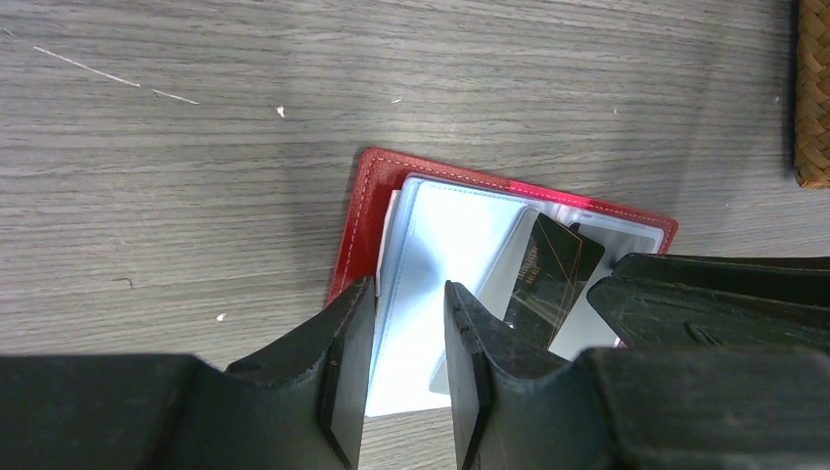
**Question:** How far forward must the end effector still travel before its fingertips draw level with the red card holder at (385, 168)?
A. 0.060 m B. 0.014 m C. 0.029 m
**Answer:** C

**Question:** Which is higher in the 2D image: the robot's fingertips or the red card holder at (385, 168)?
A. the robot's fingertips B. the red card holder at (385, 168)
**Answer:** B

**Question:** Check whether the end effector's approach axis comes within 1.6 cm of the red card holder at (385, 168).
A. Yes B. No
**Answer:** B

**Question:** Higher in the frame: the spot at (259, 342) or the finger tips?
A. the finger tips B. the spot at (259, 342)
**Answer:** A

